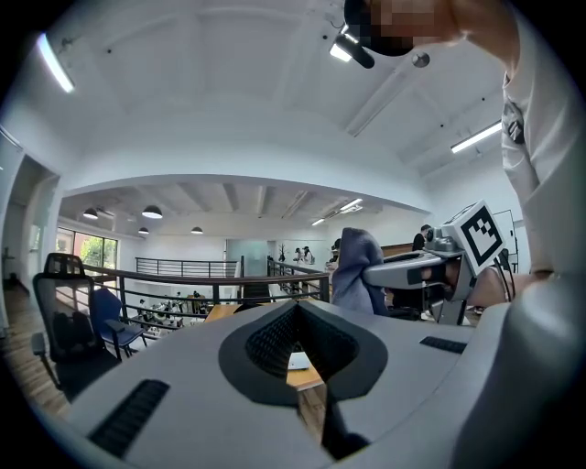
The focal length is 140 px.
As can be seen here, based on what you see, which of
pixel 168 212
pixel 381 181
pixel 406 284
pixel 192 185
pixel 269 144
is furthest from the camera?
pixel 168 212

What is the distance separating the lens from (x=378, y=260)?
0.576 ft

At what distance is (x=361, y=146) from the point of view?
2.213 meters

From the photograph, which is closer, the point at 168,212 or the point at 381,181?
the point at 381,181

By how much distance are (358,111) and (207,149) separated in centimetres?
244.1

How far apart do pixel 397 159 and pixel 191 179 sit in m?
3.955

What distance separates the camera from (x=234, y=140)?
153.2cm

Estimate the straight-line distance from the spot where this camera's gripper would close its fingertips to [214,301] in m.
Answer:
1.528

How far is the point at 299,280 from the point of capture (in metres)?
1.513

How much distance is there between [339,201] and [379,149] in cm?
274.9

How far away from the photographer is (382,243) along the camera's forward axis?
172.56 inches

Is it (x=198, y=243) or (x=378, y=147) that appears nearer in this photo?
(x=378, y=147)

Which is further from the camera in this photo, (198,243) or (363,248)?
(198,243)

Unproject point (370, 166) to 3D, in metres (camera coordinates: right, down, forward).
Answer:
(1.396, -1.207, 2.178)

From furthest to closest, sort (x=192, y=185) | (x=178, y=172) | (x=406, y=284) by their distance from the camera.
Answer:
(x=192, y=185) → (x=178, y=172) → (x=406, y=284)

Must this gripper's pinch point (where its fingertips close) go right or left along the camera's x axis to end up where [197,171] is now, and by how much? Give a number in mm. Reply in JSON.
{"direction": "left", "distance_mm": 1107}

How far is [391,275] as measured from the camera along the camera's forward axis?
147mm

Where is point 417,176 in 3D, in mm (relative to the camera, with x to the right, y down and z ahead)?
(3204, -1463, 2722)

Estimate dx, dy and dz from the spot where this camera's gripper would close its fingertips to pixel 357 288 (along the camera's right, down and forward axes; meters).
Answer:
(0.076, 0.019, 0.053)

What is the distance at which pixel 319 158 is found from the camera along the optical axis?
186.2cm

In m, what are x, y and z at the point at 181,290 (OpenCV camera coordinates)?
(-4.209, 2.200, 4.157)

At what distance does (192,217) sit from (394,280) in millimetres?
6832

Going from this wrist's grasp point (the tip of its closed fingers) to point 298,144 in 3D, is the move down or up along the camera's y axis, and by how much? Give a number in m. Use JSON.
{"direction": "up", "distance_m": 1.343}

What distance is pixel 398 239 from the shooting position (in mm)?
3783

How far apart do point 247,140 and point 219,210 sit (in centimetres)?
473.5

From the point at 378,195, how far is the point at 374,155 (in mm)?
947

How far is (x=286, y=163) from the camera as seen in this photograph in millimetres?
1681
